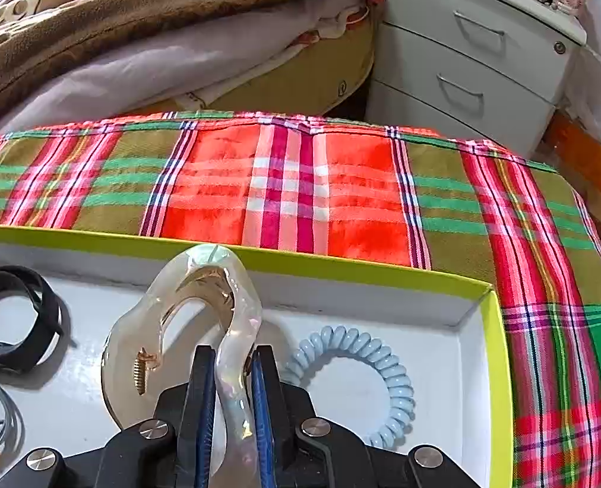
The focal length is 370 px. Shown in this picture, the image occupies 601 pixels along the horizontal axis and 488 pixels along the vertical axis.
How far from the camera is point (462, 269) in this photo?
0.177m

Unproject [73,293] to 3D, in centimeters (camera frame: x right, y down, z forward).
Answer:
(-10.6, 2.3, 14.7)

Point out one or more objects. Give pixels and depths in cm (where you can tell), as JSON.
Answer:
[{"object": "plaid cloth", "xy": [292, 177], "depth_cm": 19.8}, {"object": "pale blue coil hair tie", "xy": [358, 384]}, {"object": "black wristband", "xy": [7, 318], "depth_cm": 13.5}, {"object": "shallow white tray", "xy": [485, 318], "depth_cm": 13.4}]

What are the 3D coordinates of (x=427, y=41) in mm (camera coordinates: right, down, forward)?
(269, -397, 616)

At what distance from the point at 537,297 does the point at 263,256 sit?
15.2 cm

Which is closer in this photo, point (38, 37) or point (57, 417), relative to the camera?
point (57, 417)

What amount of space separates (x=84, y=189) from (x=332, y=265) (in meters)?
0.152

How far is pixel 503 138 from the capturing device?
0.646 meters

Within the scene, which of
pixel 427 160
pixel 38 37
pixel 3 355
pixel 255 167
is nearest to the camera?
pixel 3 355

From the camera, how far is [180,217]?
17.6 cm

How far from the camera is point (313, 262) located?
0.135 metres

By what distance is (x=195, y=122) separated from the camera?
0.228m

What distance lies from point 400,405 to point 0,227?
0.645 feet

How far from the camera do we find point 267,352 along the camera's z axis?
108 millimetres

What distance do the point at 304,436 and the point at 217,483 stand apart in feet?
0.115

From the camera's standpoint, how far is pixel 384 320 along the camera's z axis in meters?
0.150

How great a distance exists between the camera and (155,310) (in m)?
0.112

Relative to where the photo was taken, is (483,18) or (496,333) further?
(483,18)
